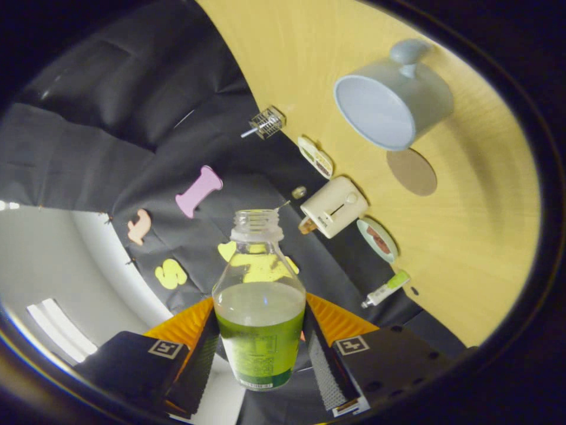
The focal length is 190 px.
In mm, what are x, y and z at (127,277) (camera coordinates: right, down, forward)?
(-1257, 620, 1081)

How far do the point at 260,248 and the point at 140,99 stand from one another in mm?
984

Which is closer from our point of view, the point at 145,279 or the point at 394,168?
the point at 394,168

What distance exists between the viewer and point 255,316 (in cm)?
8.8

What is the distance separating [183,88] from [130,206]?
0.902 meters

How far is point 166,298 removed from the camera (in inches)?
39.51

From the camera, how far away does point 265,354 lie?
0.088 m

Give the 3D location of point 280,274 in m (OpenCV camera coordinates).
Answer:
(0.000, 0.041, 0.104)

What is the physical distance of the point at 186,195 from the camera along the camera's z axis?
34.28 inches

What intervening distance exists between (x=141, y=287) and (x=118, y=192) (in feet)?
2.862

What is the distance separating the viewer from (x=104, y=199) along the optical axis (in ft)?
2.816

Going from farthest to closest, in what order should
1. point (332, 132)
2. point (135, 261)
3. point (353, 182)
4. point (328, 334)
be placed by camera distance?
1. point (135, 261)
2. point (353, 182)
3. point (332, 132)
4. point (328, 334)

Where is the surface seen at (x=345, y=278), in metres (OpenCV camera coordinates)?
(0.279, 0.324, 0.749)

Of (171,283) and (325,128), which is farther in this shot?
(171,283)

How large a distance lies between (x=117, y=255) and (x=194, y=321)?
5.395 feet

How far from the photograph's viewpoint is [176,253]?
3.070 ft

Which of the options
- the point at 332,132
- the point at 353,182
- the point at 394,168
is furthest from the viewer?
the point at 353,182

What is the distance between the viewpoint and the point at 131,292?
1.099 meters

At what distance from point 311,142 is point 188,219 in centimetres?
74.7

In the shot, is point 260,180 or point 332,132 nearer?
point 332,132

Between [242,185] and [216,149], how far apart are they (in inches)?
9.48

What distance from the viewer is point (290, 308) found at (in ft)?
0.313

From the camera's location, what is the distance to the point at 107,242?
41.46 inches
